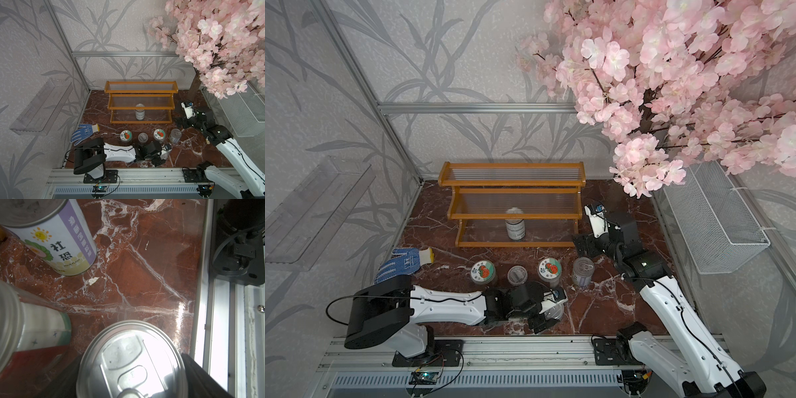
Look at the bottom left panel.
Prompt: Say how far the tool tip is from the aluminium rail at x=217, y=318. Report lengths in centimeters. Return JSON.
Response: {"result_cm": 12.8}

